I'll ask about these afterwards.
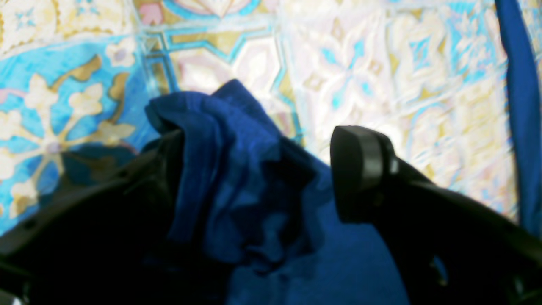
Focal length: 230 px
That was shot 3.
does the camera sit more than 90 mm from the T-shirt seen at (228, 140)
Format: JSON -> {"value": true}
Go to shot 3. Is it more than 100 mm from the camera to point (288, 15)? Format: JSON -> {"value": true}
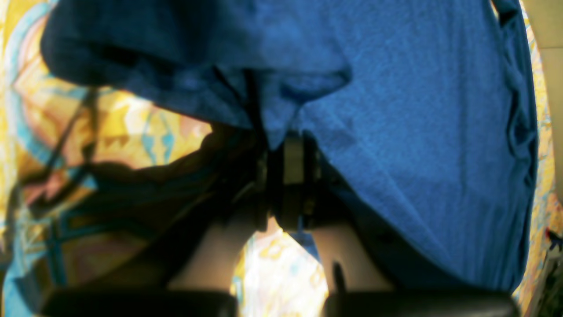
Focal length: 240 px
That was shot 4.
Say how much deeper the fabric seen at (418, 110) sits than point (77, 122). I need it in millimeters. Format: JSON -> {"value_mm": 127}
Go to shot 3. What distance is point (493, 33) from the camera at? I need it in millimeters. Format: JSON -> {"value_mm": 266}
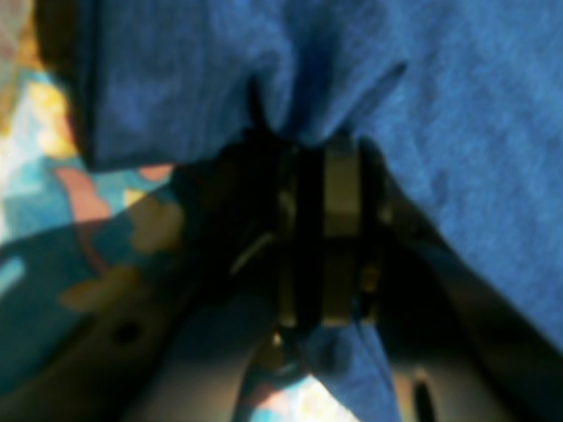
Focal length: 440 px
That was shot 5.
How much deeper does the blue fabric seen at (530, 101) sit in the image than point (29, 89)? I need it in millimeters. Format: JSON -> {"value_mm": 84}
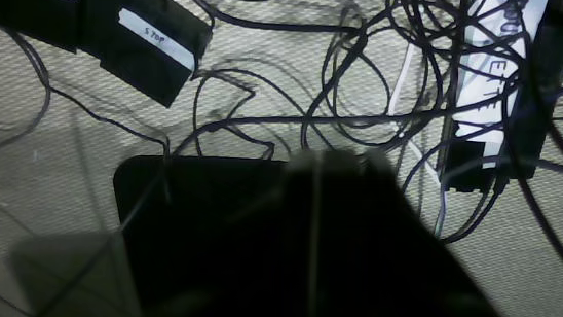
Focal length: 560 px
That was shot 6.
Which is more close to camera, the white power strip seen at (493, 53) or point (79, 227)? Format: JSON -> {"value": "white power strip seen at (493, 53)"}
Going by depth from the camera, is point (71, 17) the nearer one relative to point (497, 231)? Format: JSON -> {"value": true}
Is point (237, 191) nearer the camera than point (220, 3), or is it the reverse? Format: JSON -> {"value": "point (220, 3)"}
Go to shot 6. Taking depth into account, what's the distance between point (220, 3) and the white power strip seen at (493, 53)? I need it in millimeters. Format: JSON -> {"value_mm": 304}
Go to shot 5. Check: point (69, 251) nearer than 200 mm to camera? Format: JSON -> {"value": true}
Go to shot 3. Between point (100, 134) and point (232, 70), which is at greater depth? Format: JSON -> {"value": "point (232, 70)"}
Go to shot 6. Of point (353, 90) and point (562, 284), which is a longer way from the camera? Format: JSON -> {"value": "point (562, 284)"}
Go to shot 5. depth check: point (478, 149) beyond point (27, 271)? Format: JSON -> {"value": true}
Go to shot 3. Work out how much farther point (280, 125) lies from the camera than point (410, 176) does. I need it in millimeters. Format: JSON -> {"value_mm": 75}
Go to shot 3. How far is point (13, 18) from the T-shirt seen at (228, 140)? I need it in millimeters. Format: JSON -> {"value_mm": 105}
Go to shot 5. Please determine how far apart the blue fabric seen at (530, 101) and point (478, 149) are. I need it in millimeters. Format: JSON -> {"value_mm": 42}
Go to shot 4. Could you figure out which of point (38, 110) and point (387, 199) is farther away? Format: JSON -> {"value": "point (387, 199)"}
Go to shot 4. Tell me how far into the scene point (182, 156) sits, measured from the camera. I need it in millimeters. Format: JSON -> {"value_mm": 107}
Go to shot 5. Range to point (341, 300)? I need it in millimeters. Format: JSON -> {"value_mm": 99}
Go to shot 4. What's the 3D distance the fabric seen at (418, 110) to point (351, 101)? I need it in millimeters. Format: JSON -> {"value_mm": 84}
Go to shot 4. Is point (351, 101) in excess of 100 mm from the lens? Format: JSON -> {"value": true}
